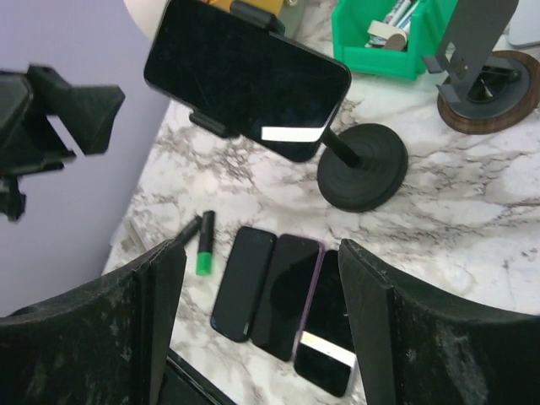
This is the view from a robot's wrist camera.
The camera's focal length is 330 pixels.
Prompt: how far away is the black phone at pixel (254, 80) from the gripper's fingertips in x, y and z? use inches and camera axes x right, y up, z forward, measuring from the fingertips.
Response: (-0.3, 4.1, 3.0)

